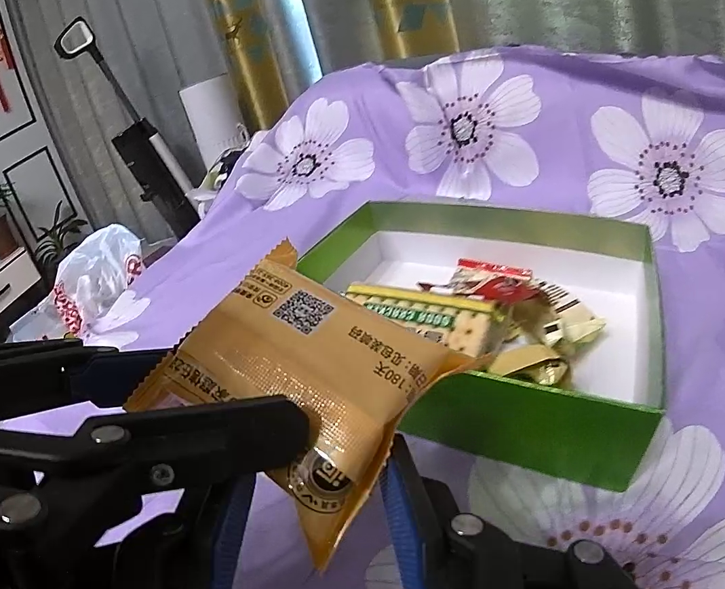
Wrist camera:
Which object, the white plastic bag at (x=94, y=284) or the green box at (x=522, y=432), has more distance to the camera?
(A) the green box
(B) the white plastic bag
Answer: (B)
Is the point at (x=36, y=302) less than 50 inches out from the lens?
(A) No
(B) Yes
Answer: (A)
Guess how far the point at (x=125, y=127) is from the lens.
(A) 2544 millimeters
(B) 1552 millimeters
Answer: (B)
